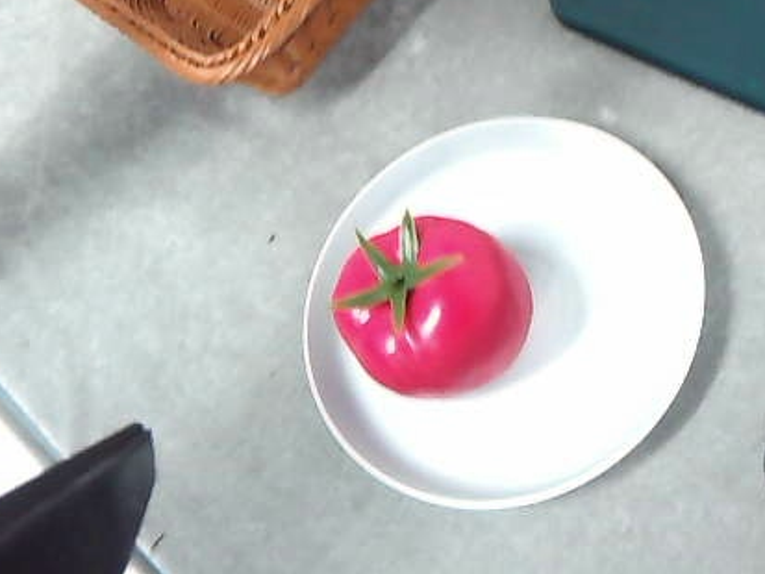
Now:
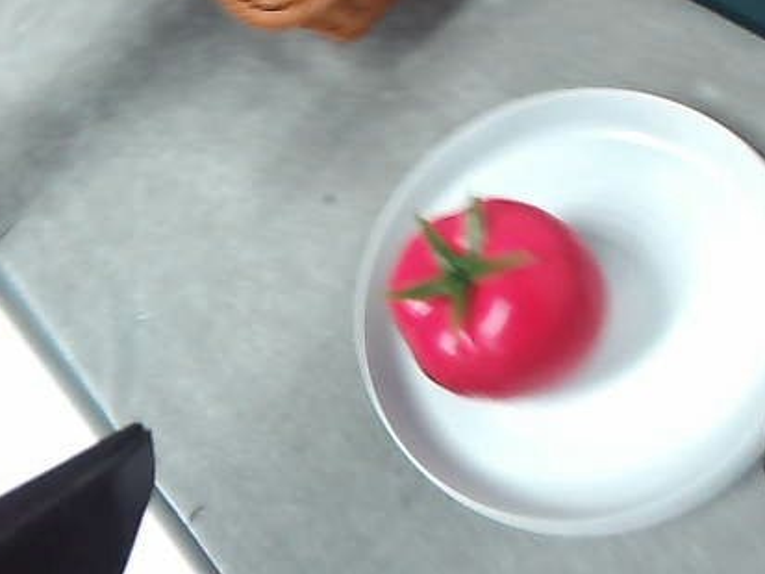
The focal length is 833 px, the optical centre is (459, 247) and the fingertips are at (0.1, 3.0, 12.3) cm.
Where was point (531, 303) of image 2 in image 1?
[464, 303]
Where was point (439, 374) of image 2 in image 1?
[383, 375]
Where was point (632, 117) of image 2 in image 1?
[543, 140]
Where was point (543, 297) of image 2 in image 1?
[474, 298]
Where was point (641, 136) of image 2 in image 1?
[551, 155]
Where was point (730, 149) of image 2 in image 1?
[628, 160]
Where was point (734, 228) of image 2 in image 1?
[636, 229]
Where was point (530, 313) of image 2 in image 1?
[463, 314]
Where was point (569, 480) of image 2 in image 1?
[507, 464]
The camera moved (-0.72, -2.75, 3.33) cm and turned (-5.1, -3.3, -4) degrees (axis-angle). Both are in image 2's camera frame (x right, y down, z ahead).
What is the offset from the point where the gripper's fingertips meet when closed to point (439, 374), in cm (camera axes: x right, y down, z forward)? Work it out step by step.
In image 1: (383, 375)
Lens distortion: small
Corrected for the turn = (383, 375) rotated by (5.1, 3.3, 4) degrees = (426, 296)
Parallax in y = 296 - 374 = -78 px
Pixels from centre = 296 - 247 = 49 px
Depth = (focal length * move down - pixels from centre * move ahead) / parallax = (833 * (-2.75) - 49 * 3.33) / (-78) = (-2290.75 - 163.17) / (-78) = -2453.92 / (-78) = 31.5 cm
Right of the camera = (x - centre x) * depth / focal length = (439 - 459) * 31.5 / 833 = -0.8 cm
Down from the camera = (y - centre y) * depth / focal length = (374 - 247) * 31.5 / 833 = 4.8 cm
Offset = (right, down, depth) - fingertips = (-0.8, 4.8, 31.5) - (0.1, 3.0, 12.3) = (-0.9, 1.8, 19.2) cm
Would closing now pinch that exact spot? no
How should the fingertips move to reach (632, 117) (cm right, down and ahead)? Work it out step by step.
In image 1: (543, 140)
Lens distortion: small
Corrected for the turn = (543, 140) rotated by (5.1, 3.3, 4) degrees = (604, 70)
Parallax in y = 70 - 117 = -47 px
Pixels from centre = 70 - 247 = -177 px
Depth = (focal length * move down - pixels from centre * move ahead) / parallax = (833 * (-2.75) - (-177) * 3.33) / (-47) = (-2290.75 - (-589.41)) / (-47) = -1701.34 / (-47) = 36.2 cm
Right of the camera = (x - centre x) * depth / focal length = (632 - 459) * 36.2 / 833 = 7.5 cm
Down from the camera = (y - centre y) * depth / focal length = (117 - 247) * 36.2 / 833 = -5.6 cm
Offset = (right, down, depth) - fingertips = (7.5, -5.6, 36.2) - (0.1, 3.0, 12.3) = (7.4, -8.6, 23.9) cm
Would closing now pinch that exact spot? no
